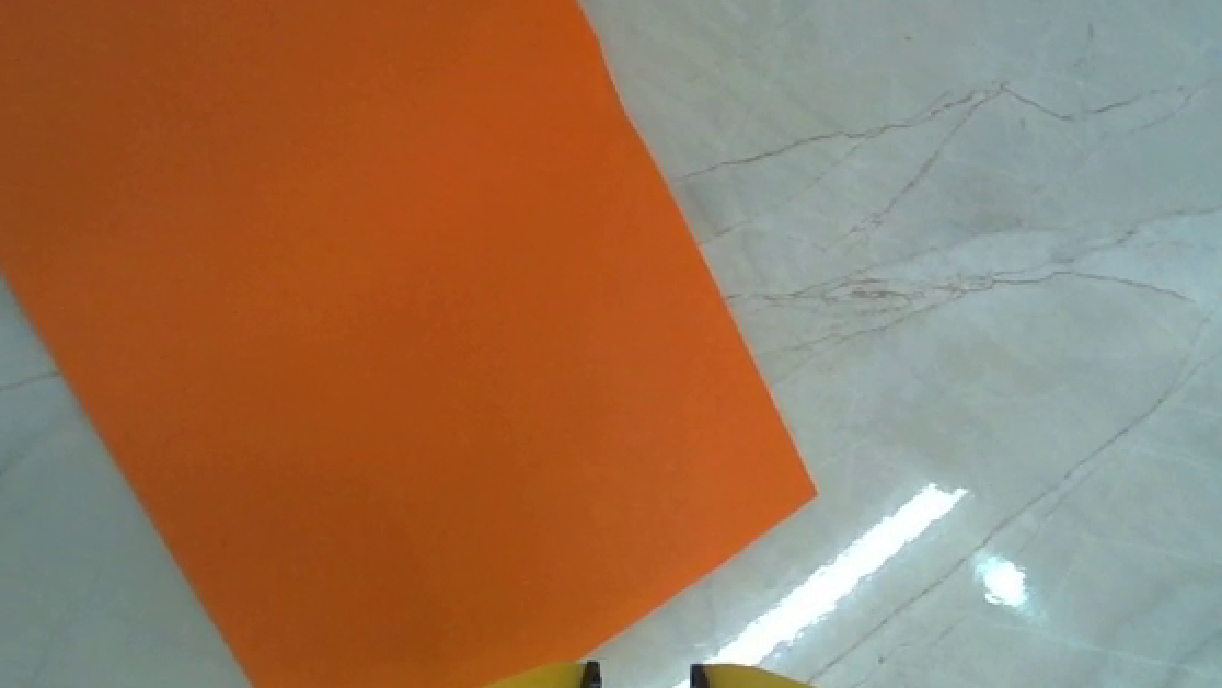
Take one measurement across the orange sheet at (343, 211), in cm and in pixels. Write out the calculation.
Physical span ≈ 9.8 cm
Edge pixels: (60, 363), (605, 72)
Span in the image = √((605 - 60)² + (363 - 72)²) = 618 px
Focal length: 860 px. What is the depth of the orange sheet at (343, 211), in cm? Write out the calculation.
Depth = focal length × physical span / span in the image = 860 × 9.8 / 618 = 13.6 cm
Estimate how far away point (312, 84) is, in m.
0.14
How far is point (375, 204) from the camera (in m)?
0.14
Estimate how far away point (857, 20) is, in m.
0.16
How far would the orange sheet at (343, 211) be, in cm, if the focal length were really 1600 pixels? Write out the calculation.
Depth = focal length × physical span / span in the image = 1600 × 9.8 / 618 = 25.4 cm
